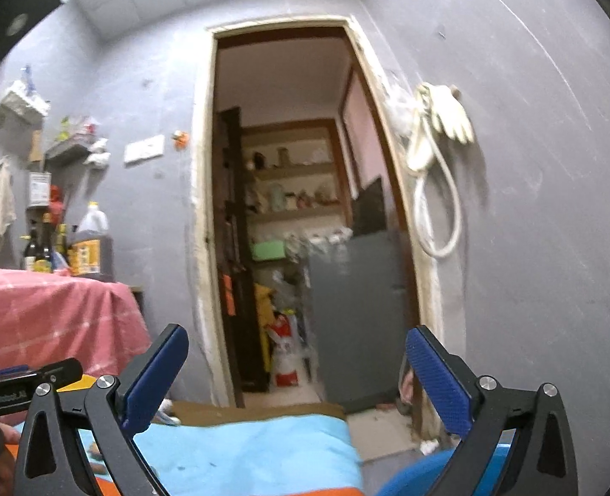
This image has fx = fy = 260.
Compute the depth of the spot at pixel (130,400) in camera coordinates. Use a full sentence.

Seen from the camera, the spot at pixel (130,400) lies at a depth of 2.2 inches.

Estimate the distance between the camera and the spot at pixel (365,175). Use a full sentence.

The camera sees the spot at pixel (365,175) at a depth of 69.6 inches.

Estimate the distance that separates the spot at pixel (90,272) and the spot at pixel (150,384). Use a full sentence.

As the crow flies, the spot at pixel (90,272) to the spot at pixel (150,384) is 27.0 inches.

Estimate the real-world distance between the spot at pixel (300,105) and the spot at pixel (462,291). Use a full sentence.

The 3D distance between the spot at pixel (300,105) and the spot at pixel (462,291) comes to 79.2 inches.

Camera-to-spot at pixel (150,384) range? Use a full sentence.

In camera coordinates, the spot at pixel (150,384) has a depth of 2.7 inches.

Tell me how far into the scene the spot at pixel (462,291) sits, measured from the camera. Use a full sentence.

The distance between the lens and the spot at pixel (462,291) is 29.7 inches.

